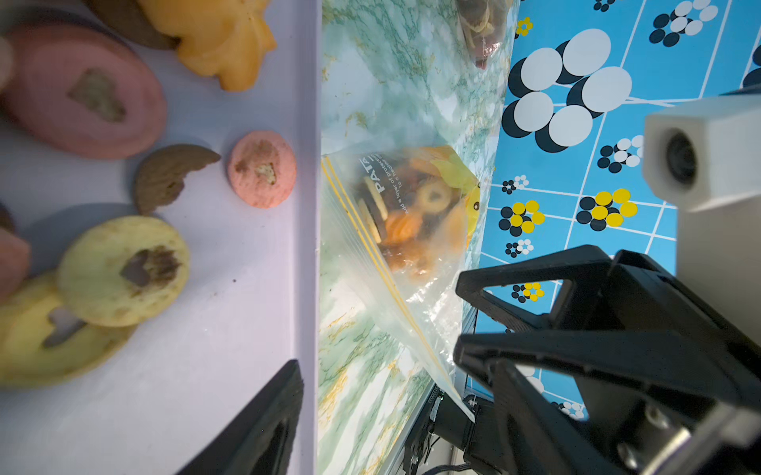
Starting at the middle of the photo, does the path to the tray at (136,416) head away from or towards the left border?
towards
Sweeping sideways from the photo's centre, which direction gets you to the tray at (136,416) before you hit the edge, left or right?
left
